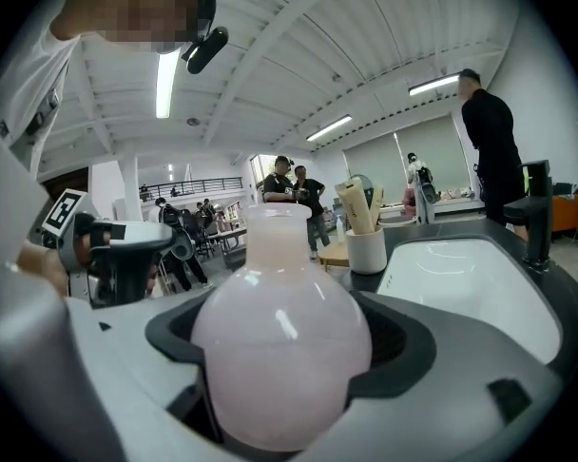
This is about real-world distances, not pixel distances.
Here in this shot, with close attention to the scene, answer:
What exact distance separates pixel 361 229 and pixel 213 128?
3.003 meters

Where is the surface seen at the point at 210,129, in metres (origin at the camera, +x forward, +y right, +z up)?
(2.095, -1.462, 1.880)

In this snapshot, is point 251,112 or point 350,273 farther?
point 251,112

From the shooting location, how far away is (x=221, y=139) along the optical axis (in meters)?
2.734

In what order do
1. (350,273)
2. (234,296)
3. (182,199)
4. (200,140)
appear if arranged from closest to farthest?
(234,296) → (350,273) → (200,140) → (182,199)

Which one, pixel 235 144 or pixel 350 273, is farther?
pixel 235 144

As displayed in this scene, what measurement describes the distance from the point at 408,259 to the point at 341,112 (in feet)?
12.284

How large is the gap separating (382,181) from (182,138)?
5.234 meters

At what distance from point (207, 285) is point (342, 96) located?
4.363 m

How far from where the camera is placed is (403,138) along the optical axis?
282.1 cm

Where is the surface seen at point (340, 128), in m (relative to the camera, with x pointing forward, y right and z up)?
(3.391, 1.499, 2.881)

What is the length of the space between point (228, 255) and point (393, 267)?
293.7 centimetres

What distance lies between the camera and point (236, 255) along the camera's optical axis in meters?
2.997

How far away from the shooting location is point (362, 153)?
3819mm

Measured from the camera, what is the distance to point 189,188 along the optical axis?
697.0 centimetres

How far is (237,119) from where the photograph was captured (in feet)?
7.298

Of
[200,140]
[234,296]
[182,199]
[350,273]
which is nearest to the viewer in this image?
[234,296]

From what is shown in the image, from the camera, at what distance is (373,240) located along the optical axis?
26.8 cm

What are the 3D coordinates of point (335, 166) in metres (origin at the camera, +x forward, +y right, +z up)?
(4.559, 1.610, 2.205)

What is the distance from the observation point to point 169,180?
6052mm

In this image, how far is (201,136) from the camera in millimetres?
2374

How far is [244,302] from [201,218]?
404.7 centimetres

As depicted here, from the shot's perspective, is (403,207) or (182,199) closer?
(403,207)
